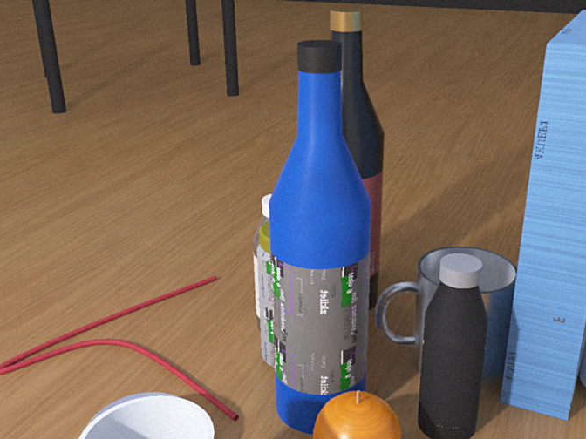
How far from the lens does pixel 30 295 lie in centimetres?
75.7

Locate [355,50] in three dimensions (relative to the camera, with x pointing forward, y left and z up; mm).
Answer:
(617, -57, 154)

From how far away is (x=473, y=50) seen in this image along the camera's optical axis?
81.68 inches

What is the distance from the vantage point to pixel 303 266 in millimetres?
484

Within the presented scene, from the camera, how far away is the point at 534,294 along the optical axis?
520mm

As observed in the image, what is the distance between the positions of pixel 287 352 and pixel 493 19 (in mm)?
2469

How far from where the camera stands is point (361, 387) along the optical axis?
54.6 centimetres

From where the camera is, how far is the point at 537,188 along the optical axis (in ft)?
1.603

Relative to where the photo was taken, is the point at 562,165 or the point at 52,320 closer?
the point at 562,165

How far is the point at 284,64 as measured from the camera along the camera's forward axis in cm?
189.6

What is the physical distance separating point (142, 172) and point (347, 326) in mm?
684

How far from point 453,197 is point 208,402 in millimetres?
545

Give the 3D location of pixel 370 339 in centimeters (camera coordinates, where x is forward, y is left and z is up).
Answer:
(66.3, -7.6, -11.7)

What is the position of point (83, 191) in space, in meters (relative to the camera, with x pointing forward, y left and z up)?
(1.041, 0.316, 0.043)

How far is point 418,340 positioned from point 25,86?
139.3 centimetres

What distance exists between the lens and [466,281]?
1.573 feet

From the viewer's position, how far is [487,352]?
0.573 metres

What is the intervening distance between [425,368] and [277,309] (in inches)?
4.83

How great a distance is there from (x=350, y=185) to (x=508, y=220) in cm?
50.6
